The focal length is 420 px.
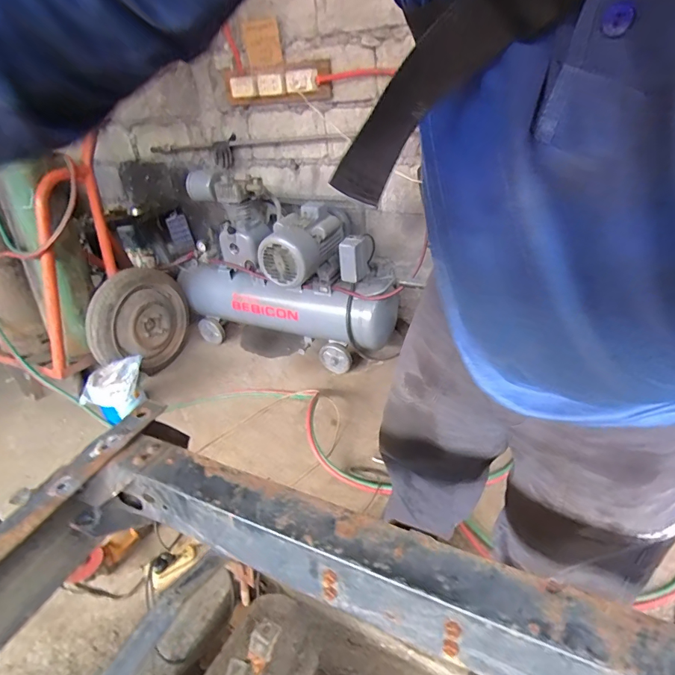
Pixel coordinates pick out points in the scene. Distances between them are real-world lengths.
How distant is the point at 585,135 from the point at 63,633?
4.638 feet

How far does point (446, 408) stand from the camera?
654 mm

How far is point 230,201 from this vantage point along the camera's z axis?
1.931 metres

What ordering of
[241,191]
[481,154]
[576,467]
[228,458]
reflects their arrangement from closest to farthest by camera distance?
[481,154] → [576,467] → [228,458] → [241,191]

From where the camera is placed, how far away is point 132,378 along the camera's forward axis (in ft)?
5.267

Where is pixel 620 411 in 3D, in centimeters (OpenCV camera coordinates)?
(28.2, 7.4, 41.9)

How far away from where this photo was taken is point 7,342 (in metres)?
1.761

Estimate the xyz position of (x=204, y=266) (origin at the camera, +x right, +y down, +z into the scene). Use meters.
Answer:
(-0.666, -0.358, 2.112)

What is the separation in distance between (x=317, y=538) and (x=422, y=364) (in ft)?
1.100

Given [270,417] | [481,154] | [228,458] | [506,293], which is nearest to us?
[481,154]

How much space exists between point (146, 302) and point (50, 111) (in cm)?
183.3

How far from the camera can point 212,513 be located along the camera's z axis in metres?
0.468

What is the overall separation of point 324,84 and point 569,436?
1.845 metres

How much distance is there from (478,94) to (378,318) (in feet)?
5.021

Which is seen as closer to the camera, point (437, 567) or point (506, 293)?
point (506, 293)

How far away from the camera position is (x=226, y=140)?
2279 mm

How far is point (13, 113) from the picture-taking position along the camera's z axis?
0.236 metres

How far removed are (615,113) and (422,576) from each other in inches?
14.95

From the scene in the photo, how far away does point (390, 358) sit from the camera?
6.365 ft

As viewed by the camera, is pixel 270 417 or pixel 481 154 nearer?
pixel 481 154

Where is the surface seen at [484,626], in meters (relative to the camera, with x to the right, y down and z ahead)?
(0.124, 0.243, 0.353)

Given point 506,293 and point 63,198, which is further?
point 63,198

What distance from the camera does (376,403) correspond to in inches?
64.00
